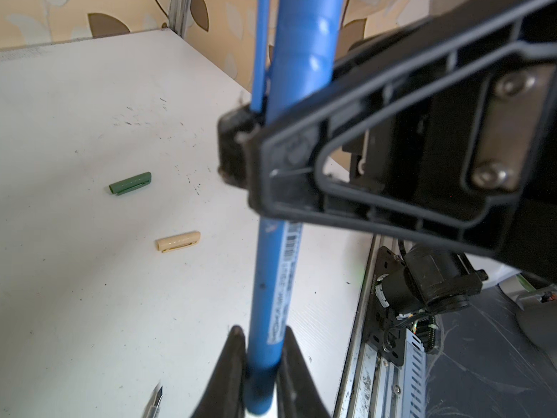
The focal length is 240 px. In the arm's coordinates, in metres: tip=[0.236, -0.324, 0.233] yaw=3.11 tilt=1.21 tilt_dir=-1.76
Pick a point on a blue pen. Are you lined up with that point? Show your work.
Blue pen: at (266, 286)
Where the gripper would land if lowered straight down: (179, 394)
Offset right in the image ≈ -0.015 m, ignoring height (the point only appears right of the landing spot because of the viewpoint)
Offset up in the image ≈ 0.004 m
Image right, in the arm's axes = (cos(yaw), sin(yaw)) = (cos(3.11), sin(3.11)) = (-1.000, 0.032)
Image up, in the arm's axes = (-sin(yaw), cos(yaw)) = (-0.032, -1.000)
Move = offset right * image right + offset up * image up = -0.015 * (-1.000, 0.032) + 0.004 * (-0.032, -1.000) = (0.015, -0.004) m
Goal = tip + move = (0.236, -0.324) + (0.015, -0.004) = (0.251, -0.328) m
Length of the move = sqrt(0.015^2 + (-0.004)^2) = 0.016 m
Lined up (within 0.02 m)? 0.016 < 0.02, so yes
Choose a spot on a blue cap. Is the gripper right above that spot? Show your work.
Blue cap: at (302, 45)
Where the gripper would land if lowered straight down: (179, 394)
Offset right in the image ≈ -0.027 m, ignoring height (the point only appears right of the landing spot because of the viewpoint)
Offset up in the image ≈ 0.027 m
Image right, in the arm's axes = (cos(yaw), sin(yaw)) = (cos(3.11), sin(3.11)) = (-1.000, 0.032)
Image up, in the arm's axes = (-sin(yaw), cos(yaw)) = (-0.032, -1.000)
Move = offset right * image right + offset up * image up = -0.027 * (-1.000, 0.032) + 0.027 * (-0.032, -1.000) = (0.026, -0.028) m
Goal = tip + move = (0.236, -0.324) + (0.026, -0.028) = (0.262, -0.352) m
Length of the move = sqrt(0.026^2 + (-0.028)^2) = 0.038 m
Lined up (within 0.02 m)? 0.038 >= 0.02, so no
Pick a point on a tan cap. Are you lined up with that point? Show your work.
Tan cap: at (178, 241)
Where the gripper would land if lowered straight down: (179, 394)
Offset right in the image ≈ -0.037 m
Offset up in the image ≈ 0.154 m
Image right, in the arm's axes = (cos(yaw), sin(yaw)) = (cos(3.11), sin(3.11)) = (-1.000, 0.032)
Image up, in the arm's axes = (-sin(yaw), cos(yaw)) = (-0.032, -1.000)
Move = offset right * image right + offset up * image up = -0.037 * (-1.000, 0.032) + 0.154 * (-0.032, -1.000) = (0.032, -0.155) m
Goal = tip + move = (0.236, -0.324) + (0.032, -0.155) = (0.268, -0.479) m
Length of the move = sqrt(0.032^2 + (-0.155)^2) = 0.158 m
Lined up (within 0.02 m)? 0.158 >= 0.02, so no
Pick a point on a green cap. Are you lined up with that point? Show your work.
Green cap: at (129, 183)
Where the gripper would land if lowered straight down: (179, 394)
Offset right in the image ≈ -0.119 m
Offset up in the image ≈ 0.222 m
Image right, in the arm's axes = (cos(yaw), sin(yaw)) = (cos(3.11), sin(3.11)) = (-1.000, 0.032)
Image up, in the arm's axes = (-sin(yaw), cos(yaw)) = (-0.032, -1.000)
Move = offset right * image right + offset up * image up = -0.119 * (-1.000, 0.032) + 0.222 * (-0.032, -1.000) = (0.112, -0.226) m
Goal = tip + move = (0.236, -0.324) + (0.112, -0.226) = (0.348, -0.550) m
Length of the move = sqrt(0.112^2 + (-0.226)^2) = 0.252 m
Lined up (within 0.02 m)? 0.252 >= 0.02, so no
